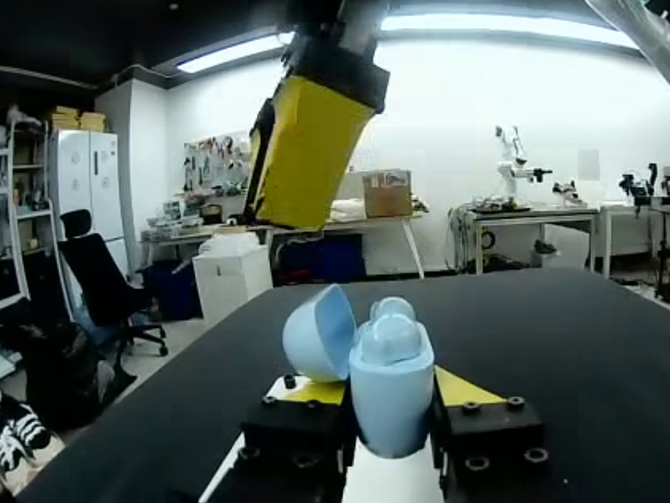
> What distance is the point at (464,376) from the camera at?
0.29m
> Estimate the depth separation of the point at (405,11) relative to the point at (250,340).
1.81m
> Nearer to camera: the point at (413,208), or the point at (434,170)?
the point at (413,208)
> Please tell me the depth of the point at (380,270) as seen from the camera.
3.20m
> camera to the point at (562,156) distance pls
2.50m
